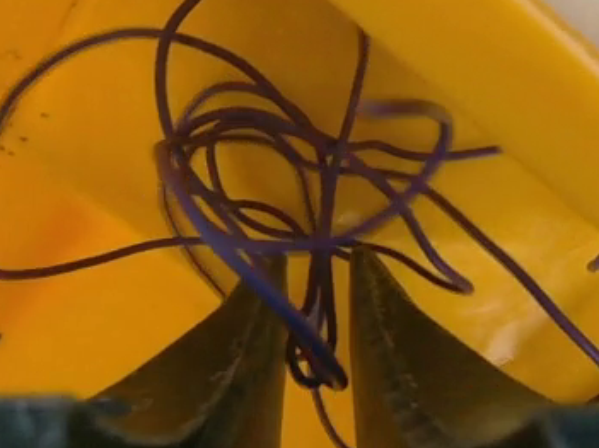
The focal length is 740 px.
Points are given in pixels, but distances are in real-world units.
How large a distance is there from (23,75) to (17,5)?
1.13 inches

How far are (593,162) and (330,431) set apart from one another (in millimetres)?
116

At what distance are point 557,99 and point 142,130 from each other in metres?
0.11

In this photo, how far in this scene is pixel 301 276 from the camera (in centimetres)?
14.4

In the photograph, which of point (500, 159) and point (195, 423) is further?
point (500, 159)

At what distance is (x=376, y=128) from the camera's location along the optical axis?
14.2cm

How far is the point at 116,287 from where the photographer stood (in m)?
0.16

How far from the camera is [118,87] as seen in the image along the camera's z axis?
0.15m

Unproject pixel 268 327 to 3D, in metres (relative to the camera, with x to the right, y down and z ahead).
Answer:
(-0.005, 0.014, 0.105)

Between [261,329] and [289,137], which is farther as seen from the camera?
[289,137]

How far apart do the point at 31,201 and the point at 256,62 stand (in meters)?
0.06

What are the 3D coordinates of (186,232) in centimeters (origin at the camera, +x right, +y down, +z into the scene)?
(-2.5, 0.1, 16.4)

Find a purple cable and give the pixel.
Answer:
(331, 154)

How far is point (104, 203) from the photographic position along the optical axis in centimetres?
16.5

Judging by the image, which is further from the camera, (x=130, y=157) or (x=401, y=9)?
(x=130, y=157)

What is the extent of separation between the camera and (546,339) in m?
0.16

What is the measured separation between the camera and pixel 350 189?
0.480 feet

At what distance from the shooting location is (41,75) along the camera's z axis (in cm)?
14.5
